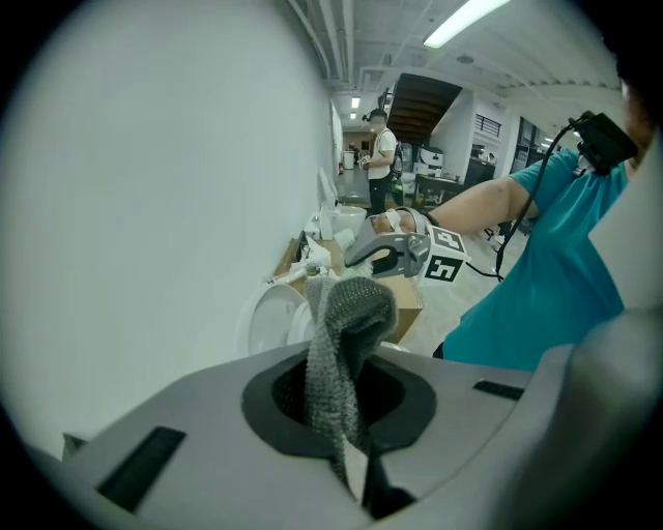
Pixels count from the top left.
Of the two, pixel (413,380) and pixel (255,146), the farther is pixel (255,146).
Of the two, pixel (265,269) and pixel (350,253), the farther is pixel (265,269).
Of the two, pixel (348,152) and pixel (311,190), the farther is pixel (348,152).
